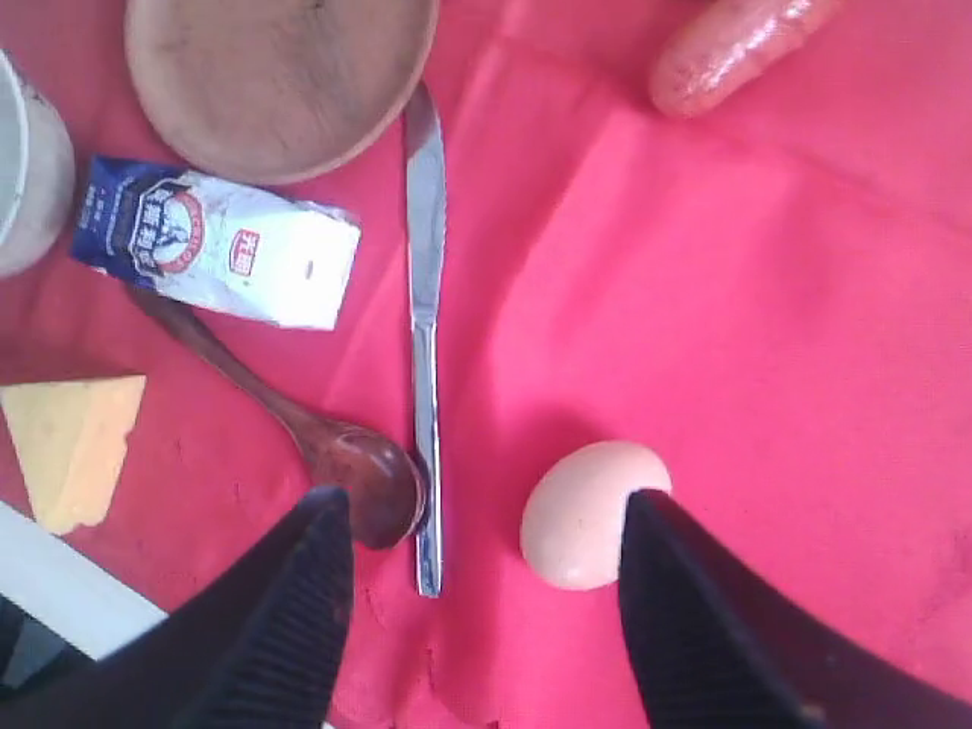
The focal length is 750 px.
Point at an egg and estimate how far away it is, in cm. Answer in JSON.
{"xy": [571, 527], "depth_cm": 24.2}
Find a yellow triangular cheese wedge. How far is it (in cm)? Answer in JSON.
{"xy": [69, 426], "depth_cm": 31.4}
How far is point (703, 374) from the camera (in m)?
0.266
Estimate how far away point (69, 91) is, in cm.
36.6
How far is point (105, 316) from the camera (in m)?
0.348
